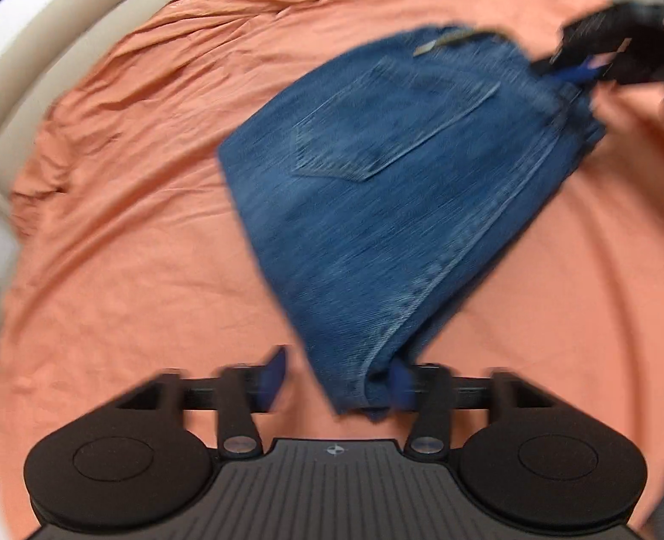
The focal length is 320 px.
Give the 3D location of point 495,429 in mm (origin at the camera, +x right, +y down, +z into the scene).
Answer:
(38, 37, 60)

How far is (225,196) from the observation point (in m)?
0.295

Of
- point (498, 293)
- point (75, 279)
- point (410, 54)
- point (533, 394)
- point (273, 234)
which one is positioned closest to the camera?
point (533, 394)

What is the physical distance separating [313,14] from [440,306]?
0.679 meters

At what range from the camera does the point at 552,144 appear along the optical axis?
0.167 m

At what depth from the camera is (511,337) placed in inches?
5.91

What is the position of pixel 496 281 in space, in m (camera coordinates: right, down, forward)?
(0.096, 0.006, 0.167)

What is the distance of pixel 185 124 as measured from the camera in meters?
0.419

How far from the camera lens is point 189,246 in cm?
27.5

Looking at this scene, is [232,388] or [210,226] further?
[210,226]

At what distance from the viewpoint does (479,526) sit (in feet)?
0.116

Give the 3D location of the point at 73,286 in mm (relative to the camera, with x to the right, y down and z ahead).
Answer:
(-347, 21, 320)

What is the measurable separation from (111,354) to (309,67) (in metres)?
0.420

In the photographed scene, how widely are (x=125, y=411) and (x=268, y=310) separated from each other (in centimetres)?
15.2

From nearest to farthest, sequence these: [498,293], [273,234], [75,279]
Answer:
[498,293]
[273,234]
[75,279]

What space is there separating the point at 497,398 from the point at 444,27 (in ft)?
1.228

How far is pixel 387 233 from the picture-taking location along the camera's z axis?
180mm

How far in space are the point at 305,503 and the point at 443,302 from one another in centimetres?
13.6

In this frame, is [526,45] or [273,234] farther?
[526,45]

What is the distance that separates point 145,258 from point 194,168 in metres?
0.125

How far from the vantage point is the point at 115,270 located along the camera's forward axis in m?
0.300

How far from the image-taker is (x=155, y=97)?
1.904 feet

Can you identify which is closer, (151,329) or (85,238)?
(151,329)
